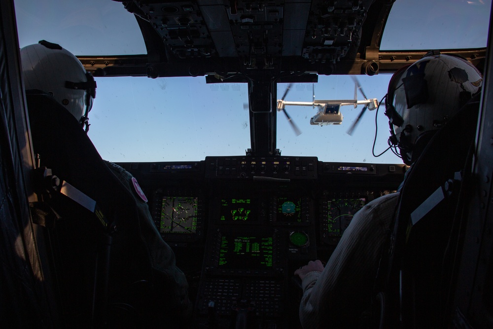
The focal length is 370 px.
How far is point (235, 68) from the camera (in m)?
1.571
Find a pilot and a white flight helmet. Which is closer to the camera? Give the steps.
Pilot: at (79, 101), depth ~ 105.8 cm
White flight helmet: at (427, 99), depth ~ 87.4 cm
Comparison: 87.4 < 105.8
Closer: white flight helmet
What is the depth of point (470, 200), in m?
0.616
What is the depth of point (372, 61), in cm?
154.4
